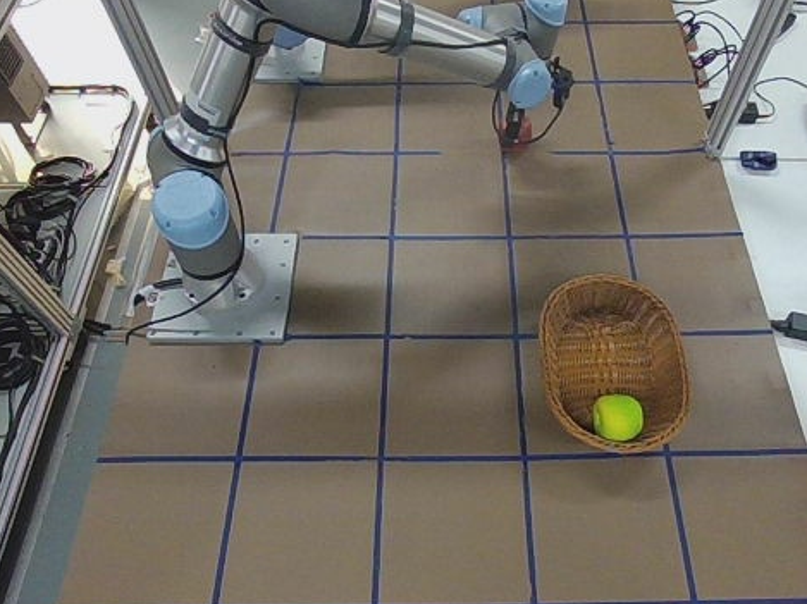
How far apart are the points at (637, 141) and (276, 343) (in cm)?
92.0
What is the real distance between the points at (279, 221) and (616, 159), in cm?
74.4
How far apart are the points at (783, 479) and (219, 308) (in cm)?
102.5
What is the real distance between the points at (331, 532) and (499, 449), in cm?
30.5
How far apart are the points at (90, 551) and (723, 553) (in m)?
0.981
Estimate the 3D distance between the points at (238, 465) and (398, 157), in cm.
76.2
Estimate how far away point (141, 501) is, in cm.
102.7
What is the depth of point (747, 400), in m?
1.108
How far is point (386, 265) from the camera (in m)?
1.264
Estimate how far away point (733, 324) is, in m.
1.187
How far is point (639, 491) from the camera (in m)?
1.032
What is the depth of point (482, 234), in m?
1.304
